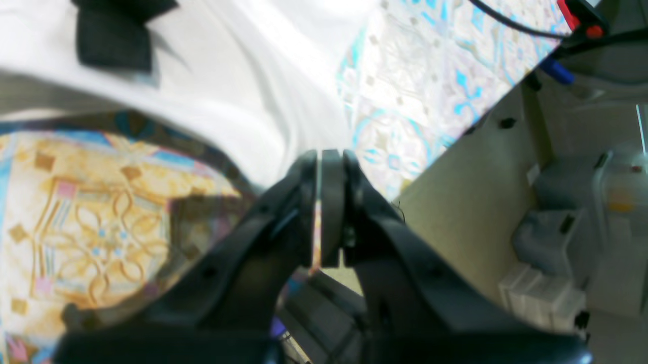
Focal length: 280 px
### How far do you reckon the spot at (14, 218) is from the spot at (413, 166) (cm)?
Approximately 25.8 centimetres.

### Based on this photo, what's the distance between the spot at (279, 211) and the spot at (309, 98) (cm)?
About 13.5 centimetres apart.

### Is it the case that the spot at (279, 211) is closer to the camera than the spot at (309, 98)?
Yep

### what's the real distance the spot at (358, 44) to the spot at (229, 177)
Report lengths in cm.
Around 14.9 centimetres, point to point.

